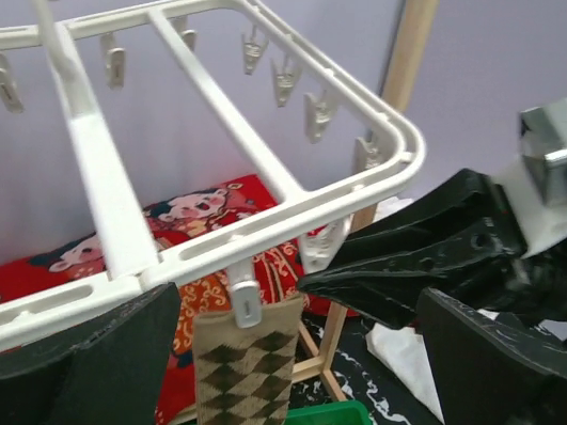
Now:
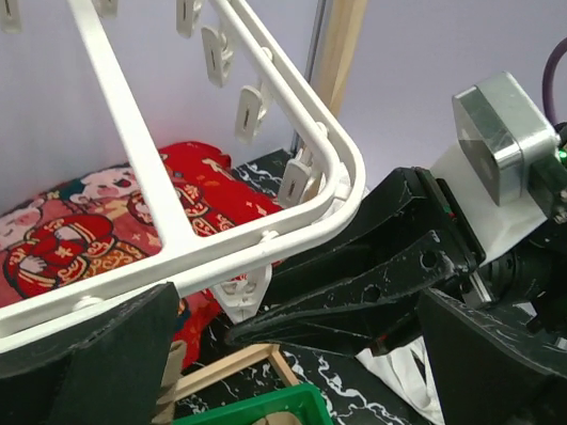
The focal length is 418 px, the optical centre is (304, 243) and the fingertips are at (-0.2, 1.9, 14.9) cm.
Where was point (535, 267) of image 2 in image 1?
out of view
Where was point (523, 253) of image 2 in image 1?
[565, 268]
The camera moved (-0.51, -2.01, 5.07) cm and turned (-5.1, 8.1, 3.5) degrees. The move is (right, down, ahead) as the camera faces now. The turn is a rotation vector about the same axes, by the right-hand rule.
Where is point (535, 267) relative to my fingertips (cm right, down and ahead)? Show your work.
Same point in image 1: out of view, so can't triangulate
Depth ≈ 25.1 cm
Right of the camera = (x - centre x) × depth / focal length = (535 - 304) × 25.1 / 418 = 13.9 cm
Down from the camera = (y - centre y) × depth / focal length = (267 - 243) × 25.1 / 418 = 1.4 cm
Offset = (right, down, depth) - fingertips = (13.9, 1.4, 25.1) - (-0.2, 1.9, 14.9) = (14.1, -0.5, 10.2) cm
Would closing now pinch that exact spot? no
